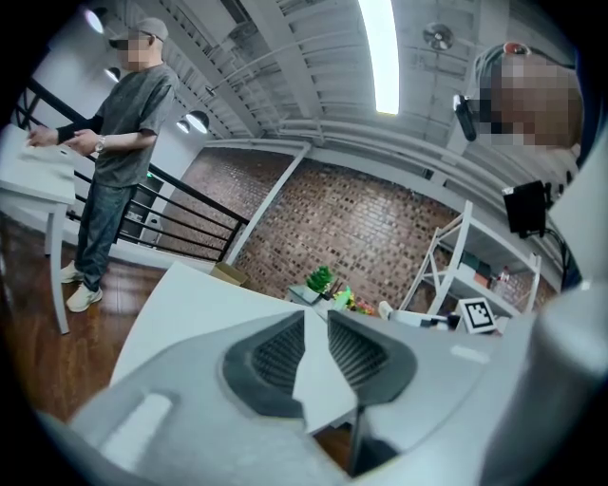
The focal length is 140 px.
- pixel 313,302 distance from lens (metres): 0.99
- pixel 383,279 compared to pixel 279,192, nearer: pixel 383,279
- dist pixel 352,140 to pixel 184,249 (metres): 3.30
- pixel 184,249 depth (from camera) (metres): 2.24
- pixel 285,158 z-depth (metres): 2.20
